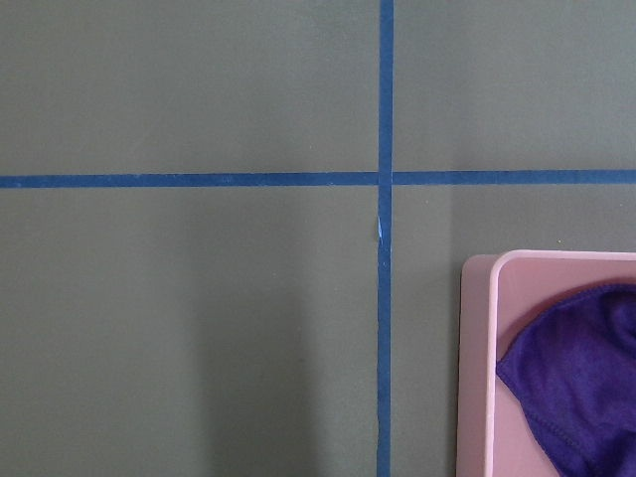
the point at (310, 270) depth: 13.8 inches
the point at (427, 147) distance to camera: 13.5 inches
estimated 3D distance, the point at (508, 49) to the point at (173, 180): 10.6 inches
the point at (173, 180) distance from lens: 14.0 inches
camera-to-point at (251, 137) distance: 13.8 inches
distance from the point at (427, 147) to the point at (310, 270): 5.0 inches
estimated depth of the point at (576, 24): 13.1 inches
